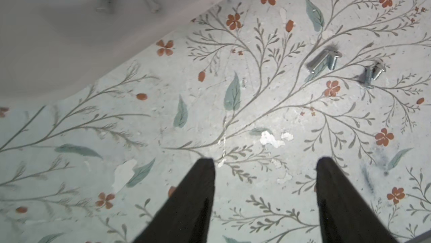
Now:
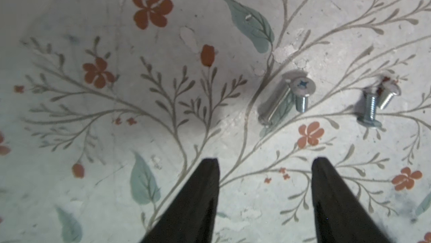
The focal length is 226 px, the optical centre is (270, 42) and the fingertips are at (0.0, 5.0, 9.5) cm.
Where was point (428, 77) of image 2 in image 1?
[401, 69]
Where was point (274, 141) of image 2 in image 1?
[311, 87]
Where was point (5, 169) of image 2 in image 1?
[165, 64]
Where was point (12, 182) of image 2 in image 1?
[165, 74]
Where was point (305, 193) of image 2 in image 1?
[322, 130]
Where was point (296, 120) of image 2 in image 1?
[326, 76]
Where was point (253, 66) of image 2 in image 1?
[310, 38]
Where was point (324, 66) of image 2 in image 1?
[347, 47]
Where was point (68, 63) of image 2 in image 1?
[221, 12]
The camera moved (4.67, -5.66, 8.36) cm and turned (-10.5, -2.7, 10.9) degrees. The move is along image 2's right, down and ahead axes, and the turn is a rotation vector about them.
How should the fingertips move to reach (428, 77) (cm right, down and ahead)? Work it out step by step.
Match in image 1: (401, 69)
Lens distortion: small
Without the rotation = (401, 69) rotated by (10.5, 2.7, -10.9) degrees = (415, 1)
Shift in y = 1 − 77 = -76 px
Pixels from centre = 1 − 42 = -41 px
Depth = (focal length × move down − pixels from centre × move ahead) / shift = (226 × (-5.66) − (-41) × 8.36) / (-76) = (-1279.16 − (-342.76)) / (-76) = -936.4 / (-76) = 12.3 cm
Right of the camera = (x − centre x) × depth / focal length = (428 − 270) × 12.3 / 226 = 8.6 cm
Down from the camera = (y − centre y) × depth / focal length = (77 − 42) × 12.3 / 226 = 1.9 cm
Offset = (right, down, depth) − fingertips = (8.6, 1.9, 12.3) − (0.0, 5.0, 9.5) = (8.6, -3.1, 2.8) cm
Between the fingers? no
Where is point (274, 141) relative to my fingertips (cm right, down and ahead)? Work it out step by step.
Match in image 1: (311, 87)
Lens distortion: small
Without the rotation = (311, 87) rotated by (10.5, 2.7, -10.9) degrees = (325, 36)
Shift in y = 36 − 141 = -105 px
Pixels from centre = 36 − 42 = -6 px
Depth = (focal length × move down − pixels from centre × move ahead) / shift = (226 × (-5.66) − (-6) × 8.36) / (-105) = (-1279.16 − (-50.16)) / (-105) = -1229 / (-105) = 11.7 cm
Right of the camera ≈ 0.2 cm
Down from the camera ≈ 4.8 cm
Offset = (right, down, depth) − fingertips = (0.2, 4.8, 11.7) − (0.0, 5.0, 9.5) = (0.2, -0.2, 2.2) cm
Between the fingers? no
